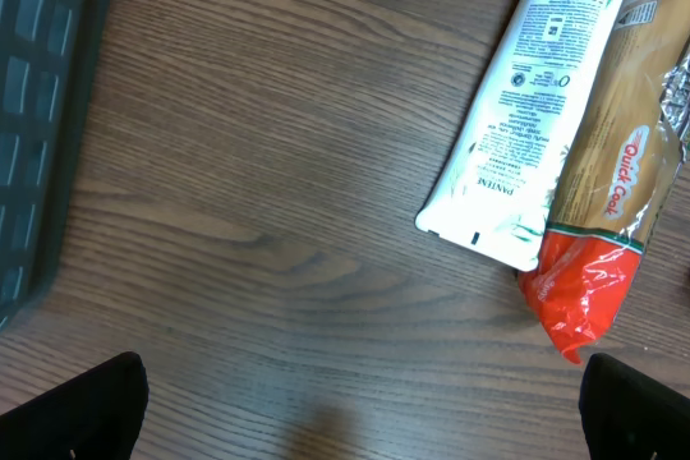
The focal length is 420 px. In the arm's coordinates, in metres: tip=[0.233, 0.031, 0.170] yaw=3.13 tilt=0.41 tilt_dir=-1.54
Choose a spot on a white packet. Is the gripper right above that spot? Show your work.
White packet: pixel (484, 212)
Where the gripper would land: (359, 270)
Offset right in the image ≈ 0.074 m
Offset up in the image ≈ 0.040 m
Image right, in the arm's axes = (cos(yaw), sin(yaw)) = (cos(3.13), sin(3.13)) = (-1.000, 0.012)
Image up, in the arm's axes = (-sin(yaw), cos(yaw)) = (-0.012, -1.000)
Move = offset right · image right + offset up · image up = 0.074 · (-1.000, 0.012) + 0.040 · (-0.012, -1.000) = (-0.074, -0.039) m
Goal = tip + move = (0.233, 0.031) + (-0.074, -0.039) = (0.159, -0.008) m
Distance to move = √((-0.074)² + (-0.039)²) = 0.084 m
Lined up (within 0.02 m)? 0.084 ≥ 0.02, so no
